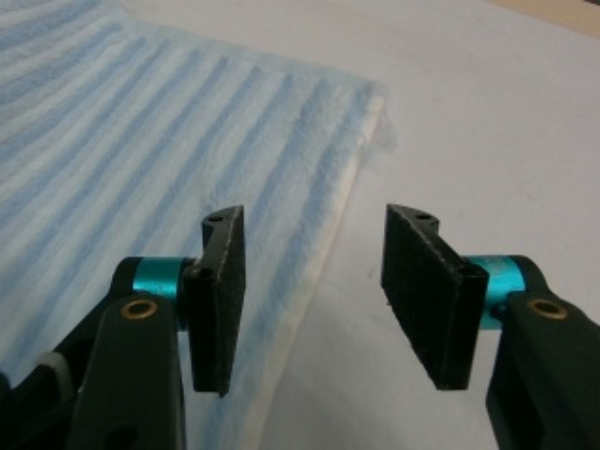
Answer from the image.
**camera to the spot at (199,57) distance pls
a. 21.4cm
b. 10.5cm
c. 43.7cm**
a

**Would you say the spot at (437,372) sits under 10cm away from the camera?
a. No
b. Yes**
b

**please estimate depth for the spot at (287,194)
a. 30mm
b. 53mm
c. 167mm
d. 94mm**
c

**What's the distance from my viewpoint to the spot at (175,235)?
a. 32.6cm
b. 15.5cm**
b

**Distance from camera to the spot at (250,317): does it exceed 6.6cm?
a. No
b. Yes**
b

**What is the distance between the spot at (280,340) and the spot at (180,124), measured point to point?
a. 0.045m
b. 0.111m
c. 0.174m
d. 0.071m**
b

